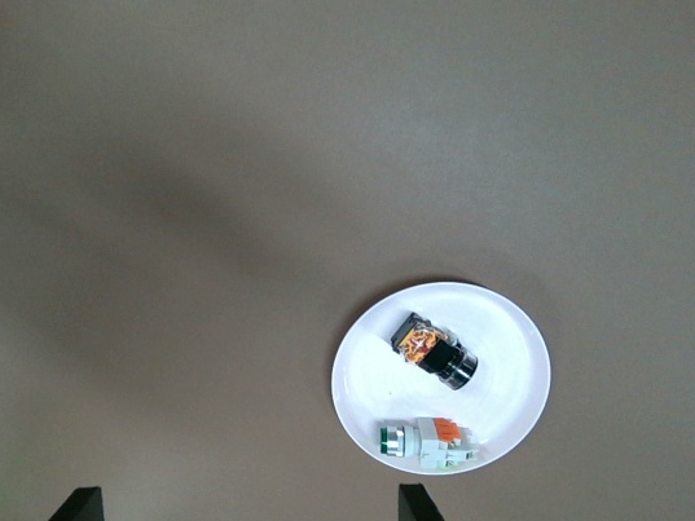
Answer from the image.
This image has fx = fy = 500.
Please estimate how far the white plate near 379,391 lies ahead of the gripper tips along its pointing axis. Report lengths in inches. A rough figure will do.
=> 11
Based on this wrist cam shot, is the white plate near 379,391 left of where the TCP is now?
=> no
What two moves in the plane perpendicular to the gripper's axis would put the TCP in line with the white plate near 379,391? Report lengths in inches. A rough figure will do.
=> right: 4, then down: 2
